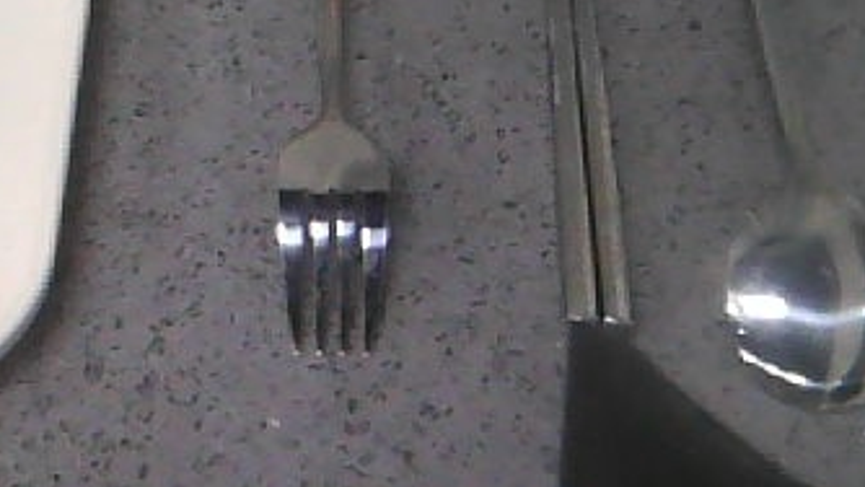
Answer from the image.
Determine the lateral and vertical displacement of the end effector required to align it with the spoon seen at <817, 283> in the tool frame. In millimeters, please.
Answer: 114 right; 58 down
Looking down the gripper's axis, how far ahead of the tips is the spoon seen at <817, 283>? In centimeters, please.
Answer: 14.4
